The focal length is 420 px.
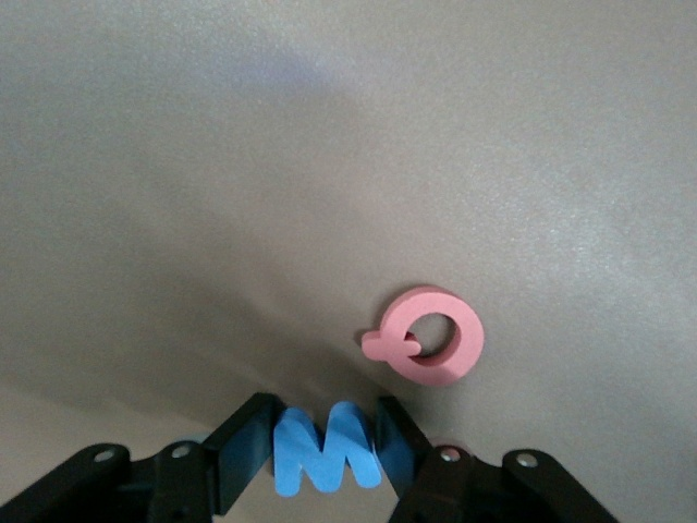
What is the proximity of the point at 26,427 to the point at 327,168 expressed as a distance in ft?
0.485

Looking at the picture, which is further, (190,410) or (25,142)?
(190,410)

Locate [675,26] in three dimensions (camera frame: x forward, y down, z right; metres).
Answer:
(0.119, -0.068, 0.092)

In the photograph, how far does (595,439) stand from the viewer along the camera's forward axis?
152 millimetres

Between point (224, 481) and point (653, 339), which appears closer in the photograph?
point (224, 481)

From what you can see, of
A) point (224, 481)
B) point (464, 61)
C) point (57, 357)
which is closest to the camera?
point (224, 481)

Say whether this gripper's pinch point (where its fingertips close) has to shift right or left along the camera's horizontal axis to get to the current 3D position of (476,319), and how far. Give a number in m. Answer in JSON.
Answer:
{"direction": "right", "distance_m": 0.050}

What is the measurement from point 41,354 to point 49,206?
54 mm

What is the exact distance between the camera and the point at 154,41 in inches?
4.88

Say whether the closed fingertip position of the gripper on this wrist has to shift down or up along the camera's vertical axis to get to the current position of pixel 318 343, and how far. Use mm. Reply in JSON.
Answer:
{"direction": "up", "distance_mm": 35}

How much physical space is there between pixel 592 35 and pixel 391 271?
0.297 ft

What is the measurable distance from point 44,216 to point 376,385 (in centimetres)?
12.5

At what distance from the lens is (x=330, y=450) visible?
146 millimetres

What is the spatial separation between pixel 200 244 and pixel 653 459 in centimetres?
17.8

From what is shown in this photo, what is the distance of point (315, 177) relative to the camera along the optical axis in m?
0.132

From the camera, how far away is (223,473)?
0.097 m

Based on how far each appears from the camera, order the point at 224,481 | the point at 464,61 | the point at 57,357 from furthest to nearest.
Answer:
the point at 57,357 > the point at 464,61 > the point at 224,481

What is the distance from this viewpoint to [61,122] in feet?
0.427

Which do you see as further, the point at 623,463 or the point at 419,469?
the point at 623,463

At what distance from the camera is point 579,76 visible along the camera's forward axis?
0.404 ft

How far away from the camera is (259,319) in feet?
0.474

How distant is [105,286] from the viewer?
143 millimetres

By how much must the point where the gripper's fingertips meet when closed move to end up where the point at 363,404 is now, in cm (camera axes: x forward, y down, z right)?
(-1.3, -1.3, 1.4)

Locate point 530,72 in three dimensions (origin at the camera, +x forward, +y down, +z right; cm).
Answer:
(12.3, -5.7, 5.3)

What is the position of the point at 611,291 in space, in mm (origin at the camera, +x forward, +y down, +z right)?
(138, 8, 86)

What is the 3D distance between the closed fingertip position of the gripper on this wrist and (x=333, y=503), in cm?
2.9

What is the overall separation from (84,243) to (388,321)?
10.4 centimetres
